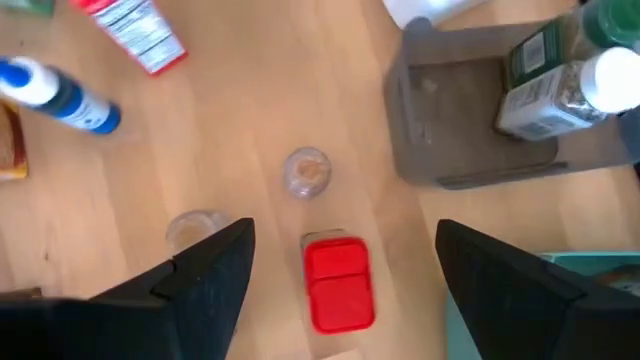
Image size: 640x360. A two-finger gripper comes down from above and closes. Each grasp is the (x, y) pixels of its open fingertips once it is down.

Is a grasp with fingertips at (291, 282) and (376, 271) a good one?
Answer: Yes

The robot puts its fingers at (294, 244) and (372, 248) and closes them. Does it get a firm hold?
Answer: Yes

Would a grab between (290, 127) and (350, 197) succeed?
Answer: Yes

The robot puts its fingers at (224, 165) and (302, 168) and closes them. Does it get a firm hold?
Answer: No

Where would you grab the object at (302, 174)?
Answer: [[274, 158], [336, 191]]

